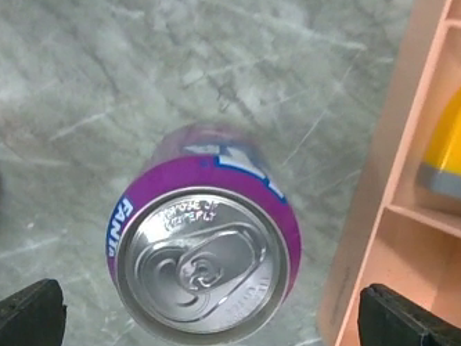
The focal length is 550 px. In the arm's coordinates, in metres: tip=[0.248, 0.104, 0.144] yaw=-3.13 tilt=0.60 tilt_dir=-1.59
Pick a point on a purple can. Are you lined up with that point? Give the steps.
Purple can: at (204, 238)
Where the gripper would land if it went straight down: (220, 262)
Error right in the picture ≈ -0.005 m
Error up in the picture ≈ 0.007 m
Picture right, in the arm's axes = (cos(yaw), sin(yaw)) = (cos(-3.13), sin(-3.13)) = (-1.000, -0.012)
Picture up, in the arm's axes = (-sin(yaw), cos(yaw)) = (0.012, -1.000)
Move = error right × picture right + error up × picture up = -0.005 × (-1.000, -0.012) + 0.007 × (0.012, -1.000) = (0.005, -0.007) m
Goal = tip + move = (0.248, 0.104) + (0.005, -0.007) = (0.253, 0.097) m
Length of the move = √(0.005² + (-0.007)²) = 0.009 m
Lined up (within 0.02 m)? 0.009 < 0.02, so yes
